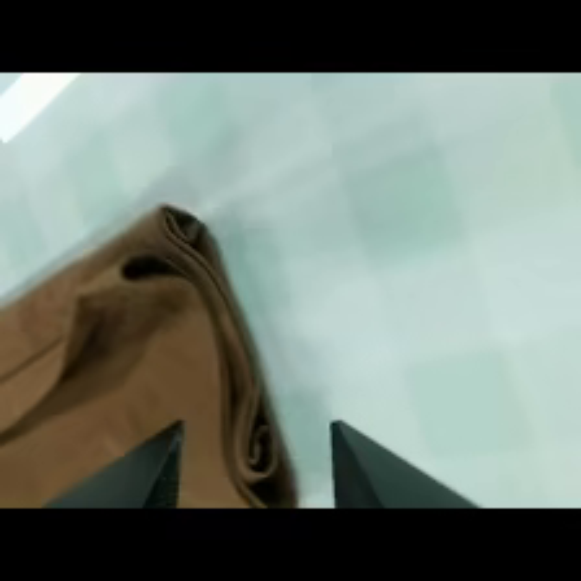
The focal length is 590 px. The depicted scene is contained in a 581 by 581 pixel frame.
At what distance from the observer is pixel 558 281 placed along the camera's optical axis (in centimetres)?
21.2

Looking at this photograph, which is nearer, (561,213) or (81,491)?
(81,491)

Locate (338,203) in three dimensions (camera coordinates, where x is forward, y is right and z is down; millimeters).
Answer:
(255, 37, -51)

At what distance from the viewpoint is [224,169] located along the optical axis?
28.5 cm

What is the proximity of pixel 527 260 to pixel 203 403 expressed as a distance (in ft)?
0.56

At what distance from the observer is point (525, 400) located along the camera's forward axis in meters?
0.23

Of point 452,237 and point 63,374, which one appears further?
point 63,374

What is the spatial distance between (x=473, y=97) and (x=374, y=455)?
0.448 feet

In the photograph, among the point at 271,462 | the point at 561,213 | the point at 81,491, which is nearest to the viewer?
the point at 81,491

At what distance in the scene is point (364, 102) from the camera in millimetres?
239

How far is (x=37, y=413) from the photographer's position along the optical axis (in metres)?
0.39

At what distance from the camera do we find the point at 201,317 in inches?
11.89

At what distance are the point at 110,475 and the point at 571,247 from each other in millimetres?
171

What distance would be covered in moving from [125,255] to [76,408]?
0.366 feet

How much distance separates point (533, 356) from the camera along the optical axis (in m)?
0.22

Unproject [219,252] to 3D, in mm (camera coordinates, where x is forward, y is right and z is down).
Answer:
(299, -17, -35)

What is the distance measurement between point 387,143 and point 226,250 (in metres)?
0.10

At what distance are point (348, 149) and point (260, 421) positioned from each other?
13.9 centimetres

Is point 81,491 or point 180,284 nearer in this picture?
point 81,491

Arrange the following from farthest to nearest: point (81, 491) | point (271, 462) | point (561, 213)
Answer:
point (271, 462) → point (561, 213) → point (81, 491)

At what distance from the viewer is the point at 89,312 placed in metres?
0.33

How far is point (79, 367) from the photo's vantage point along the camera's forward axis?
358 mm

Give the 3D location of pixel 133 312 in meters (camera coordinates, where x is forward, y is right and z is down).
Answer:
(0.322, -0.064, -0.006)
